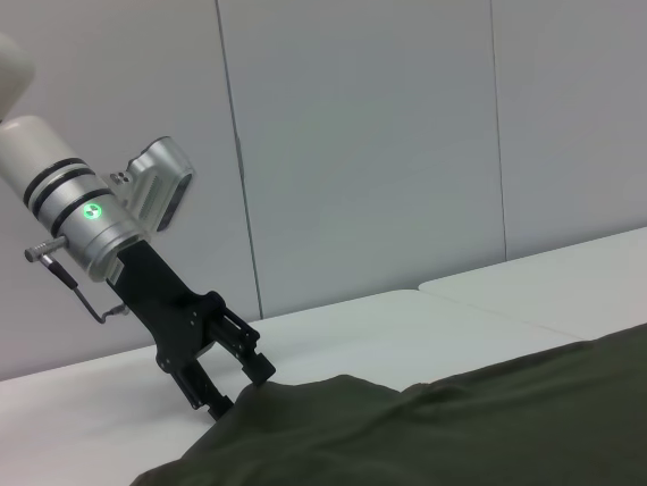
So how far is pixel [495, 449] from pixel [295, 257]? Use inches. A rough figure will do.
~19 in
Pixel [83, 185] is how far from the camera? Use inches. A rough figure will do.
~21 in
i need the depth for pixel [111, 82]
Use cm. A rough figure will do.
~77 cm
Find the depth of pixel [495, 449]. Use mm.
~449 mm
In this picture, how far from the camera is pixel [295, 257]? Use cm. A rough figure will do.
~88 cm
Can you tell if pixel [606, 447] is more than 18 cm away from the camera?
yes
